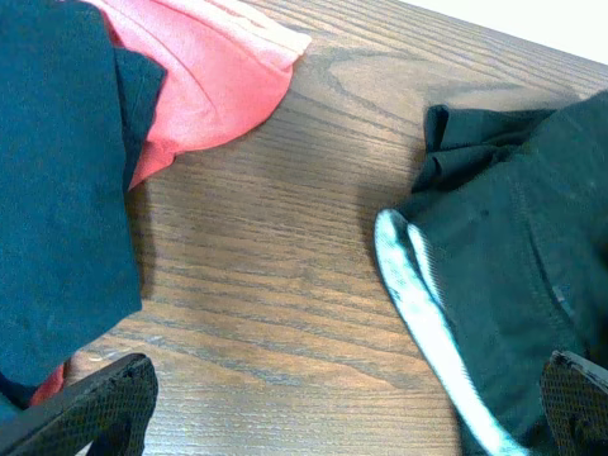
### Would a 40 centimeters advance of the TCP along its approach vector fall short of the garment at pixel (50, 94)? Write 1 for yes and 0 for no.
0

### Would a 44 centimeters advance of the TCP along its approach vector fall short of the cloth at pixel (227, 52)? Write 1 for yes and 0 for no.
0

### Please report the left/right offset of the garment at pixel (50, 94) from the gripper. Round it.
left 17 centimeters

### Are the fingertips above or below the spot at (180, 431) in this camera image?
above

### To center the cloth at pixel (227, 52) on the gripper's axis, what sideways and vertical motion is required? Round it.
left 9 centimeters, up 6 centimeters

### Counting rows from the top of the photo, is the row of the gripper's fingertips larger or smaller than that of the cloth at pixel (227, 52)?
larger

